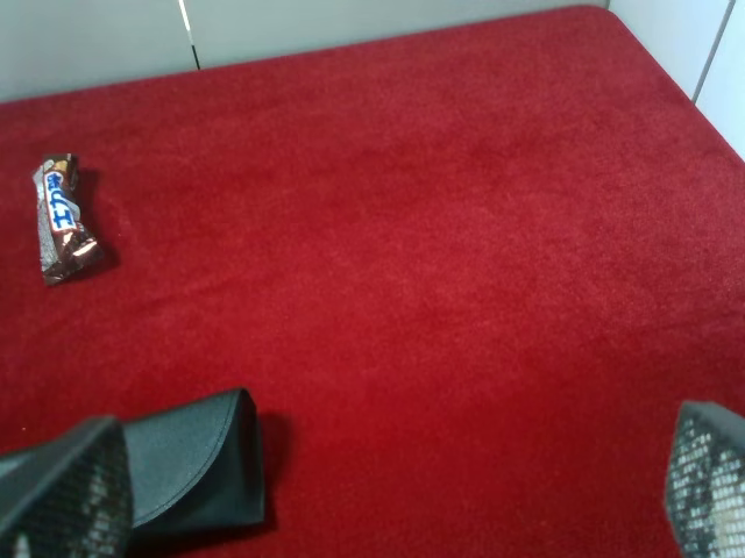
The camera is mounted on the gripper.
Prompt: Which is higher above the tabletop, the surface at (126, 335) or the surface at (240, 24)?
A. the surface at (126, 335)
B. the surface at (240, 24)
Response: B. the surface at (240, 24)

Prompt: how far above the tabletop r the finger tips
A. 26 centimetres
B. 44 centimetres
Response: A. 26 centimetres

